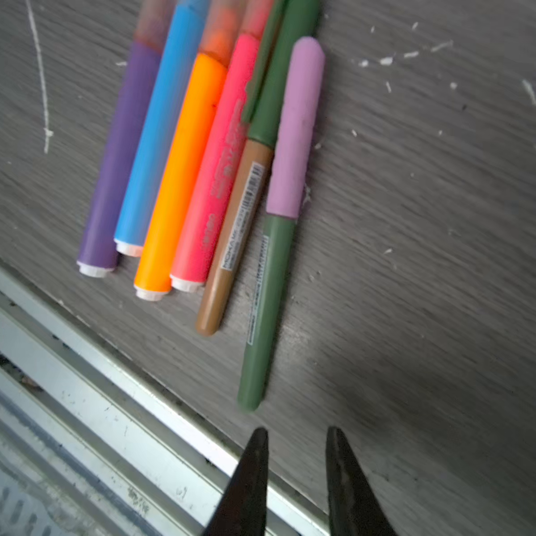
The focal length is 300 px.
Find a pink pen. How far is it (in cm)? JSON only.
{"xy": [209, 199], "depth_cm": 12.0}
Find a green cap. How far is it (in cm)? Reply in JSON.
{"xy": [293, 19], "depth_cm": 10.9}
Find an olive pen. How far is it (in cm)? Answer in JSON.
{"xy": [307, 56], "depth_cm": 10.5}
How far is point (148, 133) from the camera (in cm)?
12.3
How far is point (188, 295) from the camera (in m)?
0.141
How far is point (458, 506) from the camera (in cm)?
11.8
